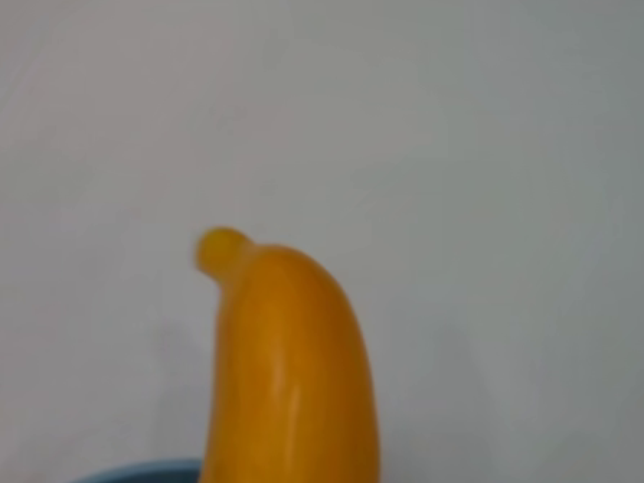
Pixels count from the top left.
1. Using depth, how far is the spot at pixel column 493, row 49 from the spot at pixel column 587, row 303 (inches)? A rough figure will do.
6 in
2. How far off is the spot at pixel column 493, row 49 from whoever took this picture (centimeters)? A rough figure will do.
40 cm
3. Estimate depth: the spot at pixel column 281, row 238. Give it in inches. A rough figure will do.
14 in
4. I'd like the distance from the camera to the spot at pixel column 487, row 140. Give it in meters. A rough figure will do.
0.37 m
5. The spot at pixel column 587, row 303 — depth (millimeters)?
315 mm
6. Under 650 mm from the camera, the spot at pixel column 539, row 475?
yep
